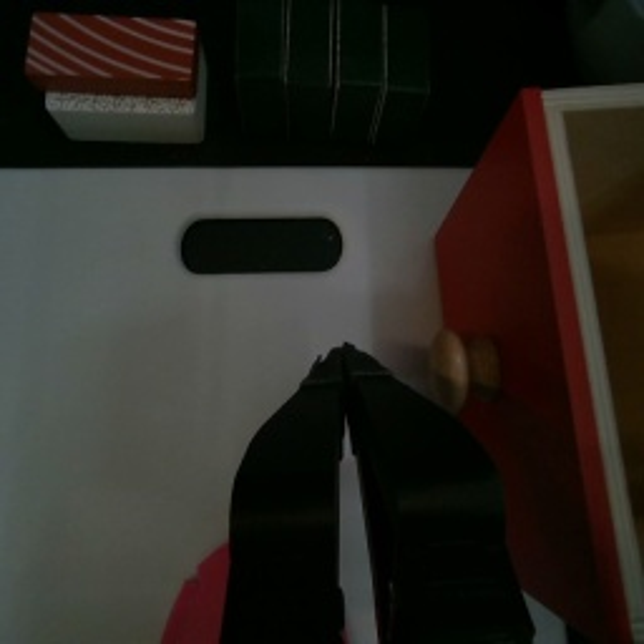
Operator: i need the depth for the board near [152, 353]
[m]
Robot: 0.203 m.
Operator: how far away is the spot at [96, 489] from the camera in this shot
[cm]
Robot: 19.1 cm.
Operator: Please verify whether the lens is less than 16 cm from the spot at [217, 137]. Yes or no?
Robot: No.
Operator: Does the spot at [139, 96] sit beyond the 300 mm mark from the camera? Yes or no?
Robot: No.
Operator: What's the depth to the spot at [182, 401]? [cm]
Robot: 20.0 cm.
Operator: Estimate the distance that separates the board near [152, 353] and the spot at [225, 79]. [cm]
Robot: 12.7 cm.
